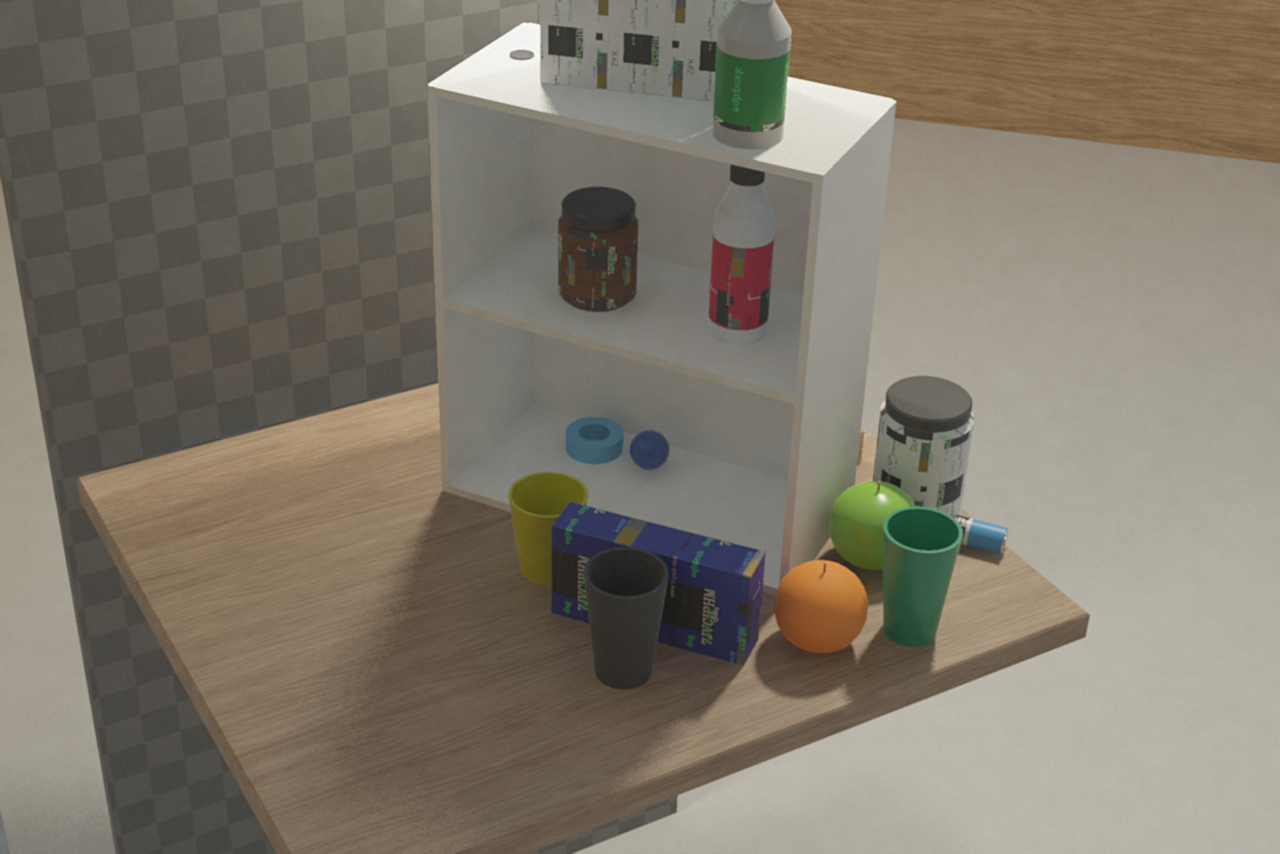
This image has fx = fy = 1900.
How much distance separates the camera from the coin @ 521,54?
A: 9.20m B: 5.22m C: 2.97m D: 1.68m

D: 1.68m

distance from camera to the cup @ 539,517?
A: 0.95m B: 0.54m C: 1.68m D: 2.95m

C: 1.68m

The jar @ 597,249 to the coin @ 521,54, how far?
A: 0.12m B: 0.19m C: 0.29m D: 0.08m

B: 0.19m

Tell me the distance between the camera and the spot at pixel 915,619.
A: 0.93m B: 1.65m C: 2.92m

B: 1.65m

